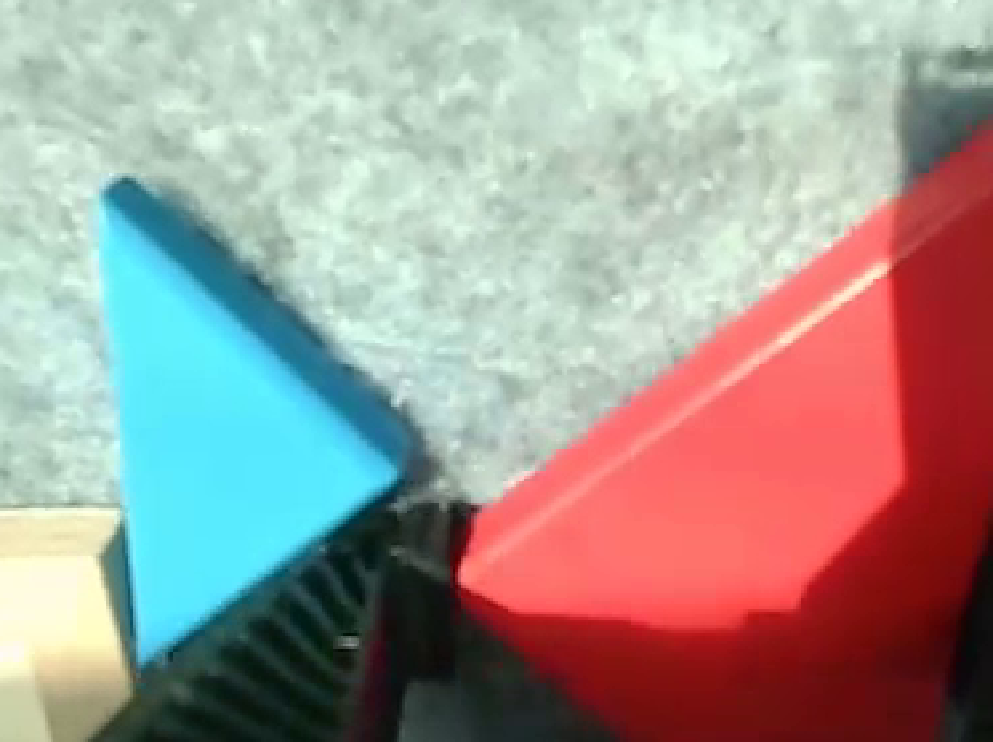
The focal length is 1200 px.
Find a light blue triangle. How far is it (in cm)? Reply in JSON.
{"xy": [214, 421], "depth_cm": 10.4}
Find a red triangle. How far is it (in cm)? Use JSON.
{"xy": [760, 514], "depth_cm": 10.4}
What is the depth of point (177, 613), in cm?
11.2
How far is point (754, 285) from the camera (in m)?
0.108
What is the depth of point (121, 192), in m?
0.101
